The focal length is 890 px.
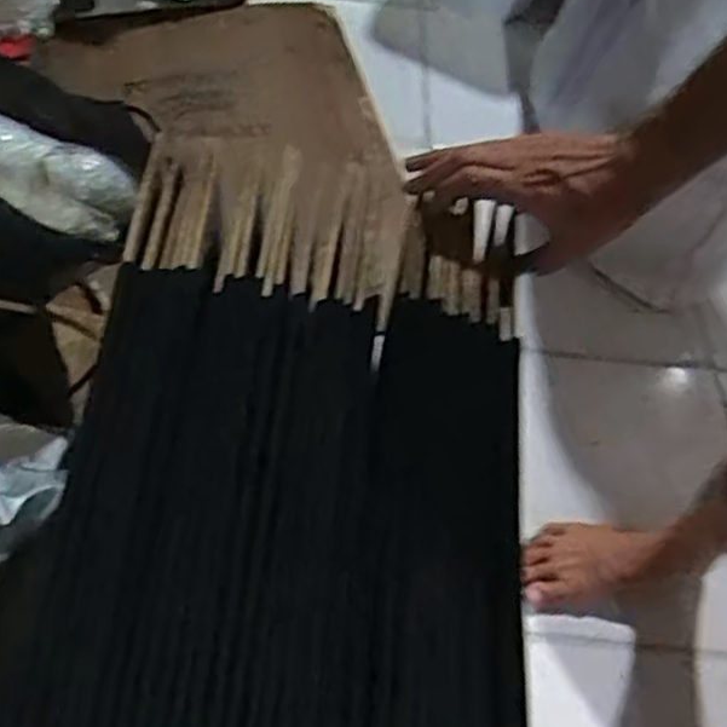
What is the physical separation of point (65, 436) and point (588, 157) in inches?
24.29

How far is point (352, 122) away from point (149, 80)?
38.7 centimetres

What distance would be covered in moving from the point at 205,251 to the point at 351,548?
224mm

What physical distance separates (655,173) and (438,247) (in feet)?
0.50

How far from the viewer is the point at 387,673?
516mm

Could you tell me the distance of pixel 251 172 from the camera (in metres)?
0.67

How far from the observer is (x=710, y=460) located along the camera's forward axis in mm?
1378

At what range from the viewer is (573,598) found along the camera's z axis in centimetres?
116.9

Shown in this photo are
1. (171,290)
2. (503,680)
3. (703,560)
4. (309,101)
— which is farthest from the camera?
(309,101)

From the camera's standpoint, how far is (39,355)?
1.04 metres

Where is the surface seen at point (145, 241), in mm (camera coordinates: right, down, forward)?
(-153, -86, 609)

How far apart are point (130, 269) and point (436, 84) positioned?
1218mm

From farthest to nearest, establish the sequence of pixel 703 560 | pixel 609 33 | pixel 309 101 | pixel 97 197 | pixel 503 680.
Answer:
pixel 309 101, pixel 609 33, pixel 703 560, pixel 97 197, pixel 503 680

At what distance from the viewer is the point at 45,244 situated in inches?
33.11

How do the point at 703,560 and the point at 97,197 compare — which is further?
the point at 703,560

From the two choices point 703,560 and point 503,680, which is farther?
point 703,560

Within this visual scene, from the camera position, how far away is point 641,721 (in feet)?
3.73

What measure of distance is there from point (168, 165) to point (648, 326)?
39.14 inches

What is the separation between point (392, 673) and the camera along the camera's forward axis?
1.694ft

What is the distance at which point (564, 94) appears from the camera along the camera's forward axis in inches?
59.84

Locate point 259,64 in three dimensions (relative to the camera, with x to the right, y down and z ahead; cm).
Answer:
(-19.2, -55.4, 159.2)

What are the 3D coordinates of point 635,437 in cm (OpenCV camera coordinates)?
(38.5, 9.8, 137.6)
